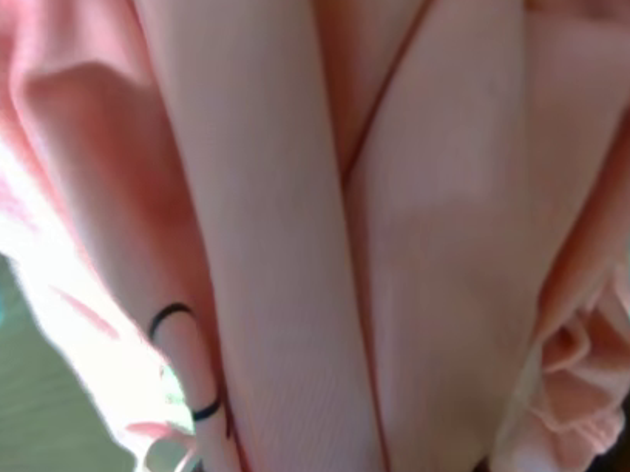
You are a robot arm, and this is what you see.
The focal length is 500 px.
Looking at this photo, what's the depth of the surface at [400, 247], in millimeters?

67

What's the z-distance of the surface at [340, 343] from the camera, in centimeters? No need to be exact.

6

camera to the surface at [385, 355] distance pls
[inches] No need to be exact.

3

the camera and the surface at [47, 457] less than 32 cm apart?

Yep

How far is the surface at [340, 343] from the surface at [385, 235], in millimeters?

15

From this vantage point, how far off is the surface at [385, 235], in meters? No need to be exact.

0.07

